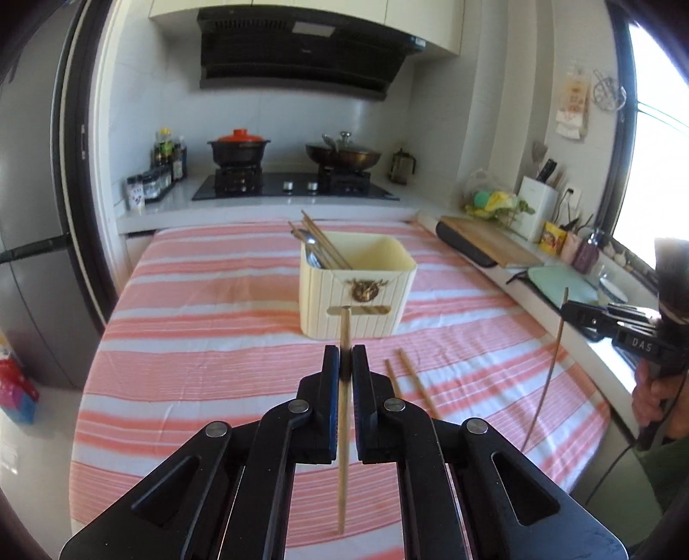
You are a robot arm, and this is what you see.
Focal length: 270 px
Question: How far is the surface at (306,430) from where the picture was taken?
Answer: ~6.6 centimeters

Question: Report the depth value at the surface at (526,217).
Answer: ~86.7 centimeters

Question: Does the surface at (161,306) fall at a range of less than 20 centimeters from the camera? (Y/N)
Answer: N

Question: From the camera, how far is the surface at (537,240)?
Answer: ~87.6 centimeters

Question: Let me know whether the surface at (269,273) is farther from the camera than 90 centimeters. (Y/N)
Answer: N

